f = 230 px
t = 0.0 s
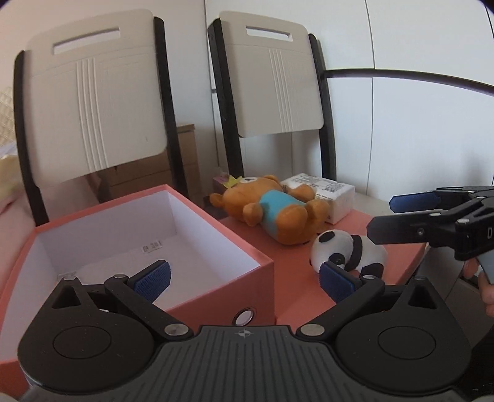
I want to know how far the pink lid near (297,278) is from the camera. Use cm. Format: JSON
{"result_cm": 28.0}
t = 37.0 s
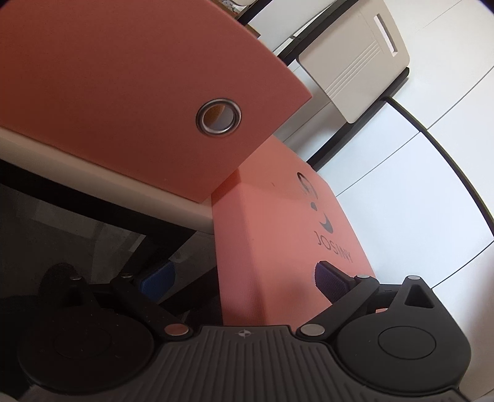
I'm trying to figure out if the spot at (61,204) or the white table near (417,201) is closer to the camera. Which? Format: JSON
{"result": "spot at (61,204)"}
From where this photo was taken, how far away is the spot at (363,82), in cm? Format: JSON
{"result_cm": 50.6}
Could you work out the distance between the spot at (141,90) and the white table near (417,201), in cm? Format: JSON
{"result_cm": 59.3}
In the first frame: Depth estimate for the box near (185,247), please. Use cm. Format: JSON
{"result_cm": 42.4}
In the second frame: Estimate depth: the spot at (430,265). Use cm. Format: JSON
{"result_cm": 38.8}
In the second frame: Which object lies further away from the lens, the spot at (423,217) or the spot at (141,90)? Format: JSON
{"result": "spot at (423,217)"}
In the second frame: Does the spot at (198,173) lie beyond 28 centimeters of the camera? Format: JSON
{"result": false}
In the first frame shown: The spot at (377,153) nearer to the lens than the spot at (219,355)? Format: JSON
{"result": false}
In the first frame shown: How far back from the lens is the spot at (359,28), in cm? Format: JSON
{"result_cm": 42.0}
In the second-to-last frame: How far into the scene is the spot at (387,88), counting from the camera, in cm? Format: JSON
{"result_cm": 43.4}
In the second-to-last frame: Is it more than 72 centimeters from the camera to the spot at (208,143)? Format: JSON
{"result": true}
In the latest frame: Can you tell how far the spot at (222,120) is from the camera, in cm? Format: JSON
{"result_cm": 12.4}
